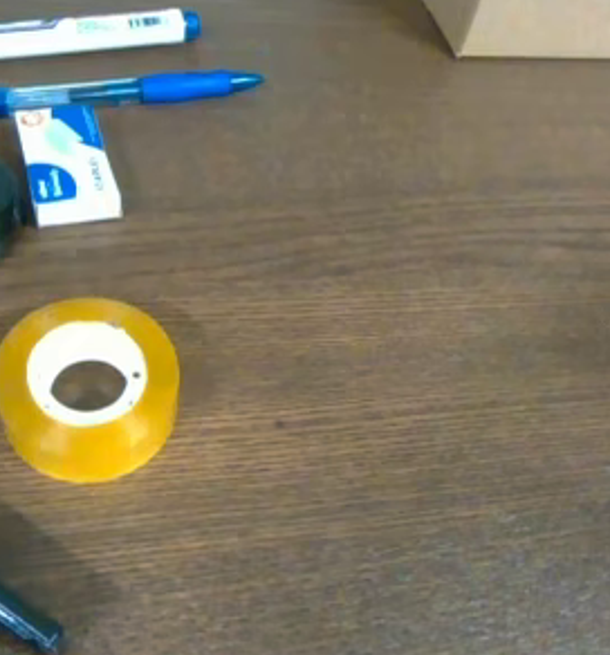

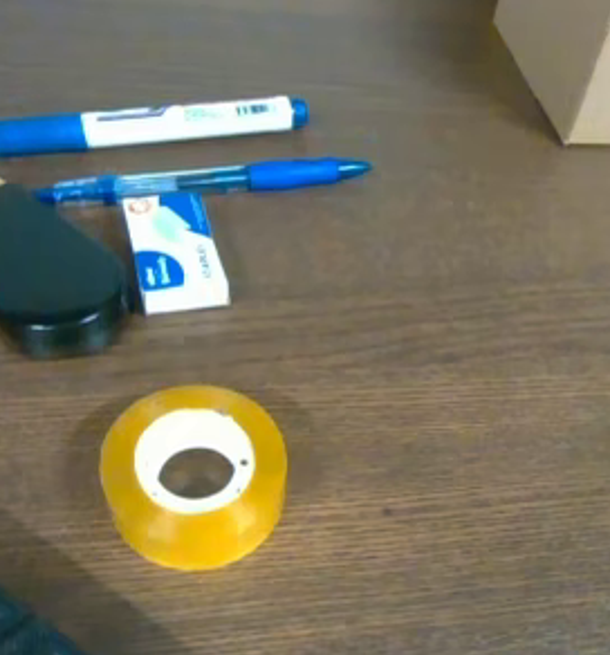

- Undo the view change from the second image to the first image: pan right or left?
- Left.
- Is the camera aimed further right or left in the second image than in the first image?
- Left.
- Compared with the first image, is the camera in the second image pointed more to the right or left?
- Left.
